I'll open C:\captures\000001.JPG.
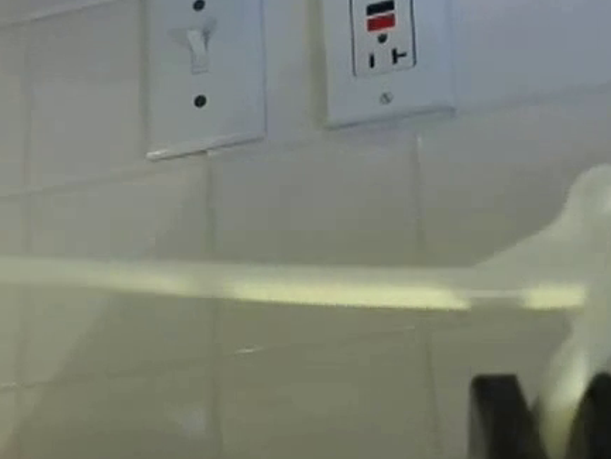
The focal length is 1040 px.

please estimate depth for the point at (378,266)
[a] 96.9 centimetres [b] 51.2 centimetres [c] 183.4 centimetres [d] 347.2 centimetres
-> b
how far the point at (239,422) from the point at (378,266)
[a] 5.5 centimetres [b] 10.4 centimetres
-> b
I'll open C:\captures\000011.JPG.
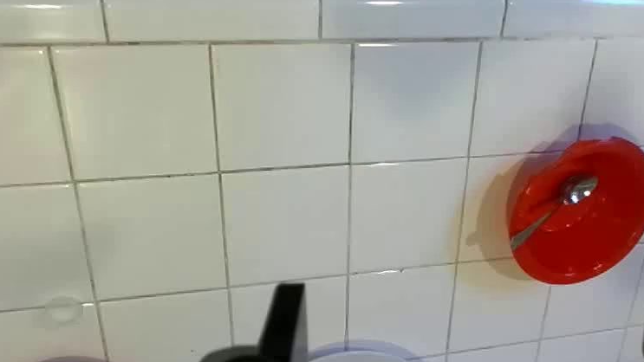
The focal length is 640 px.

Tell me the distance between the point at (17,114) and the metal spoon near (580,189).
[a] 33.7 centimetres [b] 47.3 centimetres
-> b
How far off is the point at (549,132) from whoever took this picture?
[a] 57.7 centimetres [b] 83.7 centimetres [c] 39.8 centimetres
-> a
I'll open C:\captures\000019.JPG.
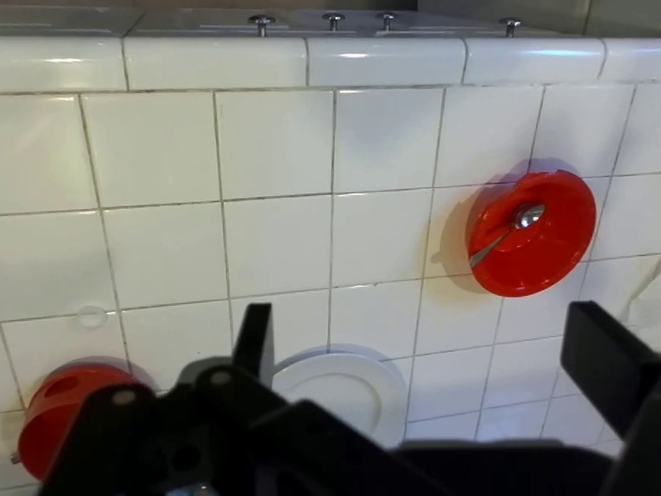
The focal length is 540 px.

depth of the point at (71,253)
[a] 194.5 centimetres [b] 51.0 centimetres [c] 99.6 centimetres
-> b
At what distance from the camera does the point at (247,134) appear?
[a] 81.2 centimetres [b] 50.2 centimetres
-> b
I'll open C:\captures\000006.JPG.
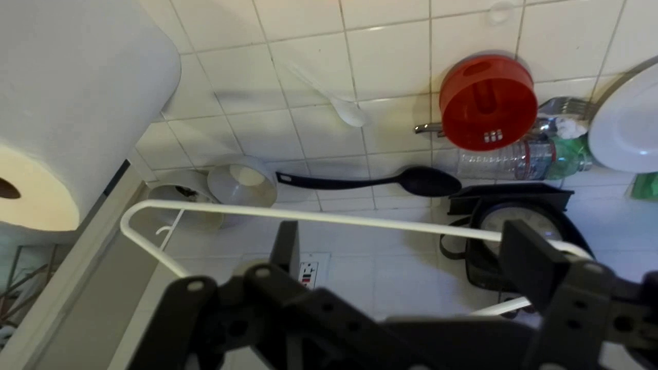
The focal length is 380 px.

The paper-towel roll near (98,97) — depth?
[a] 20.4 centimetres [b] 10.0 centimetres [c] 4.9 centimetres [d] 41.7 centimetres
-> d
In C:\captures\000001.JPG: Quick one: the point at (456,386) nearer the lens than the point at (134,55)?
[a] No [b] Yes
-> b
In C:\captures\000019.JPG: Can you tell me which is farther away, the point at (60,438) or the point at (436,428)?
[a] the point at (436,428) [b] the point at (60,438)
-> a
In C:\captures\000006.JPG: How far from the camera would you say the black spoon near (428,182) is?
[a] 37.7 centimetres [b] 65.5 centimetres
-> b
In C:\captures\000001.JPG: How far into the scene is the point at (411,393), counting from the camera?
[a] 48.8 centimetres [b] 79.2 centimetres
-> a
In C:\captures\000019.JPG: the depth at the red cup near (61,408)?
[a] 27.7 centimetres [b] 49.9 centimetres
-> b
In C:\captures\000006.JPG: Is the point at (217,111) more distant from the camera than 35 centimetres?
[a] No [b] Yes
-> b
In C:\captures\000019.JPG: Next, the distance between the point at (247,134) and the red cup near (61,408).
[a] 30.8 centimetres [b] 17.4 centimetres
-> a
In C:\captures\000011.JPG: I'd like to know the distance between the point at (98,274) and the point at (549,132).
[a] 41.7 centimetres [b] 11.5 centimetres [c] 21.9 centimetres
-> a
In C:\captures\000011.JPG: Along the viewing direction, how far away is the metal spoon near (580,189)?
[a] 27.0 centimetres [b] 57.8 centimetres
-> b
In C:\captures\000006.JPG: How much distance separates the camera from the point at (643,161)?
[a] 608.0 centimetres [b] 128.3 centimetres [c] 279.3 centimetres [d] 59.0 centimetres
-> d
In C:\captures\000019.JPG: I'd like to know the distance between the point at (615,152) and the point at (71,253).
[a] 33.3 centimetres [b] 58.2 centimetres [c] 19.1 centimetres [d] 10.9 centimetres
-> b
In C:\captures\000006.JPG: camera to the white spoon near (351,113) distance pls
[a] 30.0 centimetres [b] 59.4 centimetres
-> b
